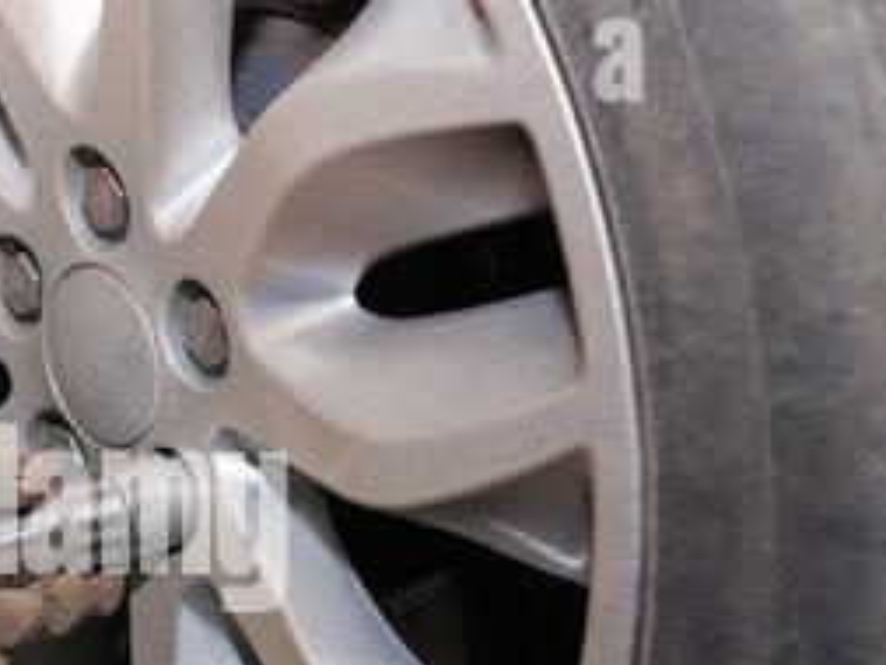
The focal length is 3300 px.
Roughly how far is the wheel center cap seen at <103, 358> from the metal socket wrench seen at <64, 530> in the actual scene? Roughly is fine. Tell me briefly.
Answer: About 7 centimeters, straight-line.
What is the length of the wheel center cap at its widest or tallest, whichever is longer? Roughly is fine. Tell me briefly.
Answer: 6 centimeters end to end.
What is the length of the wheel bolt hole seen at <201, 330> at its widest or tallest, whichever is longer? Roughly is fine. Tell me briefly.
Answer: 4 centimeters or so.
